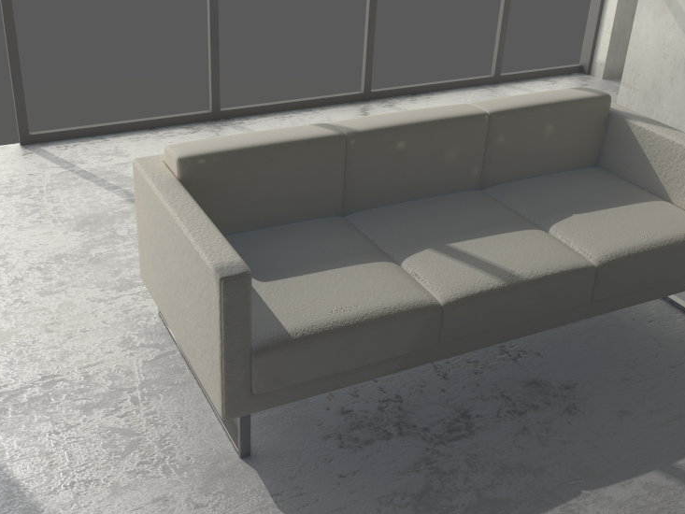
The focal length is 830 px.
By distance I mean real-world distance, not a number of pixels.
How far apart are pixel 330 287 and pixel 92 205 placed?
5.41 ft

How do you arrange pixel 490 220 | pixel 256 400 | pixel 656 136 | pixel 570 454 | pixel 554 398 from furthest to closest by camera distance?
pixel 656 136
pixel 490 220
pixel 554 398
pixel 570 454
pixel 256 400

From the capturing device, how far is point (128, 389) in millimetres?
2505

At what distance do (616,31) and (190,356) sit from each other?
419 centimetres

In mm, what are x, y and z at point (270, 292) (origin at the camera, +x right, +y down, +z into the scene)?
(-201, 97, 2313)

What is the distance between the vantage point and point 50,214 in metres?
3.48

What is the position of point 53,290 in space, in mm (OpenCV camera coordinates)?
(-1046, 120, 2964)

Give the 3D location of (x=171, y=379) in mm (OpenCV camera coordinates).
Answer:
(-529, 380, 2557)

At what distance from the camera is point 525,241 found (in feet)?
8.74

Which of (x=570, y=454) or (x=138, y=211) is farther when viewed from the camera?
(x=138, y=211)

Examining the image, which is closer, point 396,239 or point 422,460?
point 422,460

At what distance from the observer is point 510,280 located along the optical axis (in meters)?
2.46

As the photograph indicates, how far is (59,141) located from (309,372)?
8.43ft

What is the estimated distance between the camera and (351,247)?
257 centimetres

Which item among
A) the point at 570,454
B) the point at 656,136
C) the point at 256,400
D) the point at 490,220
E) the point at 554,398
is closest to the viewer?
the point at 256,400

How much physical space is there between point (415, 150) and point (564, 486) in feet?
3.82

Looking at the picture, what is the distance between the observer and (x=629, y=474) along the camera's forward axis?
2321 millimetres

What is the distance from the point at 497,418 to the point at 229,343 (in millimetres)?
896

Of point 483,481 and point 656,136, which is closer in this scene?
point 483,481

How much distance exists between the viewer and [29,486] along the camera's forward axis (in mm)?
2142

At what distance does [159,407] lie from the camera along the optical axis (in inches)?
96.1

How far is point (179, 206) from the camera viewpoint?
89.9 inches

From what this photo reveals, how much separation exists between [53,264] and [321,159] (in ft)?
3.90
